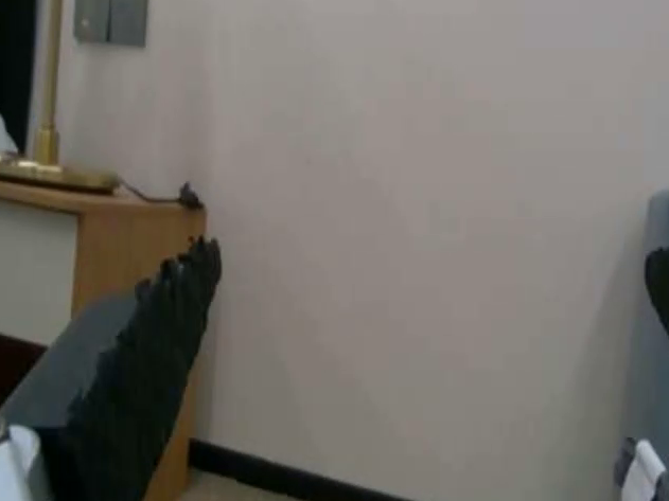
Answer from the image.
What depth does the camera see point (470, 180) at? I need it in cm. Answer: 99 cm
I'd like the distance from the camera to point (157, 147). I need it in cm. Answer: 118 cm
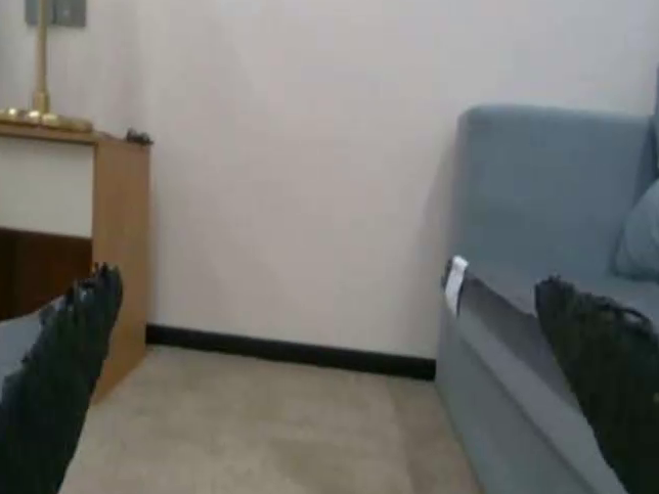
What depth does the camera see point (239, 458) at? I need it in cm. Answer: 95 cm
I'd like the distance from the camera to point (431, 385). I need it in cm. Answer: 142 cm
